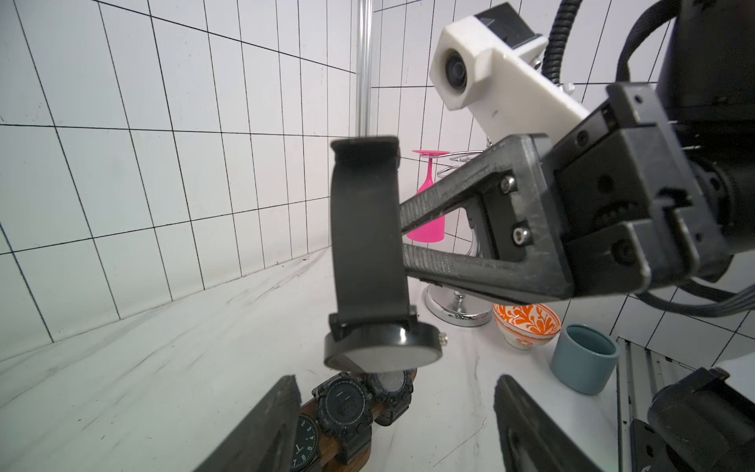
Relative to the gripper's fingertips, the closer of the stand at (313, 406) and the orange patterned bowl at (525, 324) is the stand.
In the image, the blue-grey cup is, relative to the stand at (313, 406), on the right.
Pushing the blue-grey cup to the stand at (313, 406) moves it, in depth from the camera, closer
